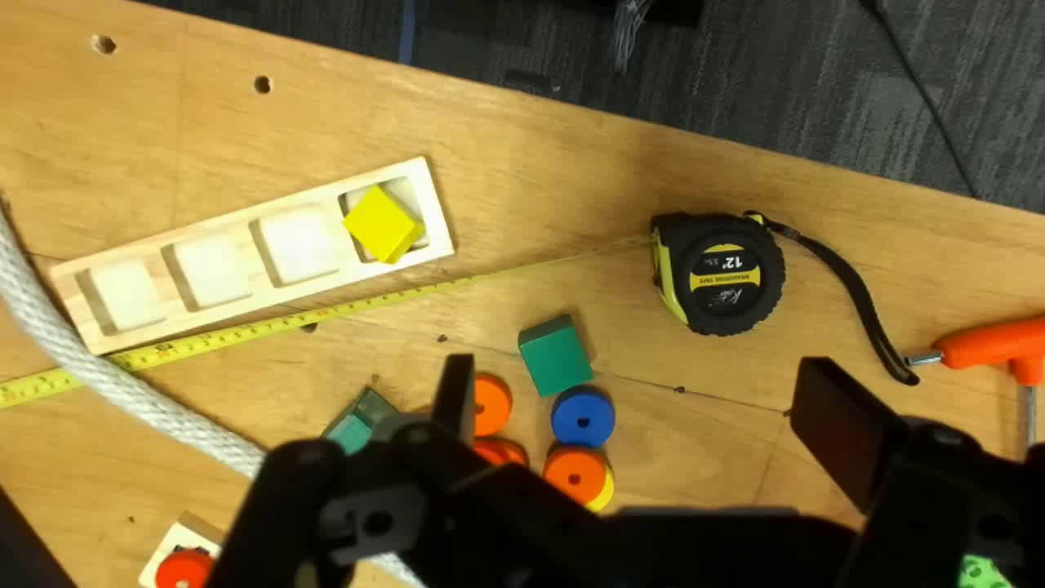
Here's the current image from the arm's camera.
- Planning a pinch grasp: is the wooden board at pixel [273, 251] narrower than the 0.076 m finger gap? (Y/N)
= Y
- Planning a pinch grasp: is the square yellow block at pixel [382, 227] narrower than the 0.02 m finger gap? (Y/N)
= N
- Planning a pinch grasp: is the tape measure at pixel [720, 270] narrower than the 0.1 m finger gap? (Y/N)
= Y
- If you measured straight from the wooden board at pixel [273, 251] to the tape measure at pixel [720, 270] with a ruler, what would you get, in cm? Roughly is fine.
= 24
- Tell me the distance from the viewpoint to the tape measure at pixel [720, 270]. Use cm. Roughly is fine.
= 30
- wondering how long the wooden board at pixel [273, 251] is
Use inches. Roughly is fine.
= 9
